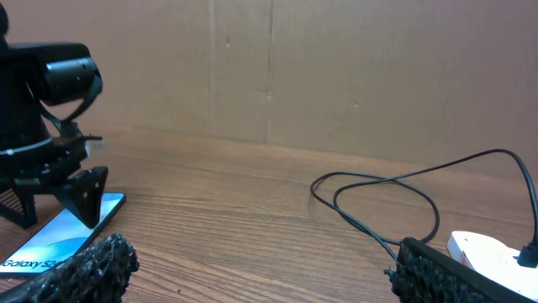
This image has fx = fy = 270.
Distance from the claw tips to the phone at (64, 236) is estimated at 36.9 centimetres.
